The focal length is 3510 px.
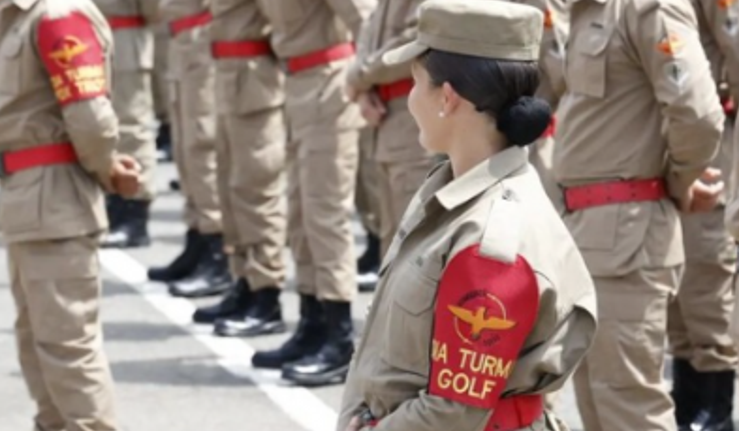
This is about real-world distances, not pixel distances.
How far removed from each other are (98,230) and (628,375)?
2.03m

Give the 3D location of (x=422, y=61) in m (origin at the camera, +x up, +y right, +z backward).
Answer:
(0.32, 0.11, -7.30)

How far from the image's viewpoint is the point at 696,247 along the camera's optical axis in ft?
47.7

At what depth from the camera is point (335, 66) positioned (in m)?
16.9

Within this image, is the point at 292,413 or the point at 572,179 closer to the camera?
the point at 572,179

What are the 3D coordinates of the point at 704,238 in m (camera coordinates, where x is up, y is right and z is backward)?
(-0.09, 1.39, -14.52)

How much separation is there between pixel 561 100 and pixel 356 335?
573cm

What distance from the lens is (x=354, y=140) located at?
17.0 m

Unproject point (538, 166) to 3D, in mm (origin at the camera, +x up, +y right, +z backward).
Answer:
(195, 673, -13951)

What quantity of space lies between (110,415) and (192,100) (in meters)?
8.10

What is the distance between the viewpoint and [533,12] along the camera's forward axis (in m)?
7.32

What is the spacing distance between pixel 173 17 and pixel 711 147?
30.7ft

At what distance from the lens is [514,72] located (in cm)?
718

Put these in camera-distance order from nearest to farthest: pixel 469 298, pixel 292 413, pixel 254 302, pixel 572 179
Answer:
1. pixel 469 298
2. pixel 572 179
3. pixel 292 413
4. pixel 254 302

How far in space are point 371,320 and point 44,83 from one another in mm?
4764

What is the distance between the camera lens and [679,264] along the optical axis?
11.7 metres

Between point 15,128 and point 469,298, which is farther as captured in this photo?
point 15,128

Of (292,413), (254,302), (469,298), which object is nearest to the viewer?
(469,298)

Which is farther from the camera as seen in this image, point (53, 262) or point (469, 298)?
point (53, 262)

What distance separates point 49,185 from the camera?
39.5 ft

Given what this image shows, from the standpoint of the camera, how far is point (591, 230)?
11517mm

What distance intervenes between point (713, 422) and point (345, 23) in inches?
126

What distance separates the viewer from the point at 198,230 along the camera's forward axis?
20.2 metres
